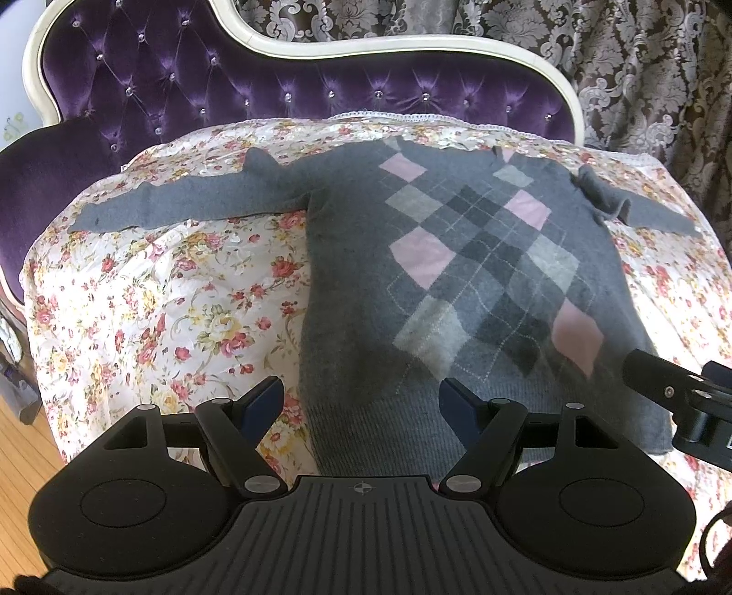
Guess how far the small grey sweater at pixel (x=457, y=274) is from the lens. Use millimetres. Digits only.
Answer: 284
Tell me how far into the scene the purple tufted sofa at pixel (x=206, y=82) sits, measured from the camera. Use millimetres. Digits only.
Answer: 529
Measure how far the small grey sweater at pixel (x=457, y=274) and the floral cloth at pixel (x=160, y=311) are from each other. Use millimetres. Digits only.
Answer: 276
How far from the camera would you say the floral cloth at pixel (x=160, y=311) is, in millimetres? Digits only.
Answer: 285
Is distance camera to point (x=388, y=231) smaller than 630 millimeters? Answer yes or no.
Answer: Yes
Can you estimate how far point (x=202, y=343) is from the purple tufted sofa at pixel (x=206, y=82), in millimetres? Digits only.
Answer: 589
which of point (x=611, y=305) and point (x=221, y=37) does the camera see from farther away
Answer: point (x=221, y=37)
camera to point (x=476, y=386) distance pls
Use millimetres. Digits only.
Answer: 210
